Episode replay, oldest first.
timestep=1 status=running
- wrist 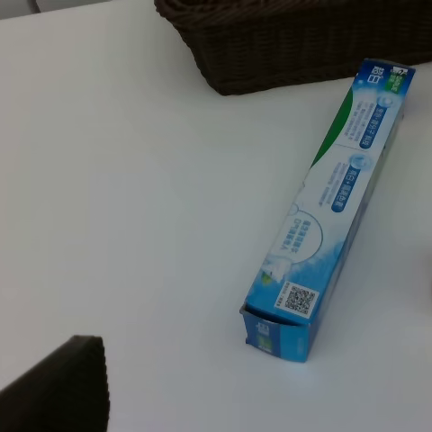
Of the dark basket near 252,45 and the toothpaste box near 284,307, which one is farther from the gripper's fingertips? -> dark basket
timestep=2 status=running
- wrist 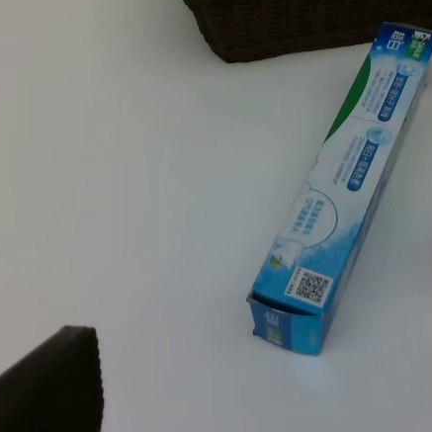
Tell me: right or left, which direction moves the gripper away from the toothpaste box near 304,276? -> left
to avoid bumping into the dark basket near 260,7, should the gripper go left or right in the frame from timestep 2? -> right
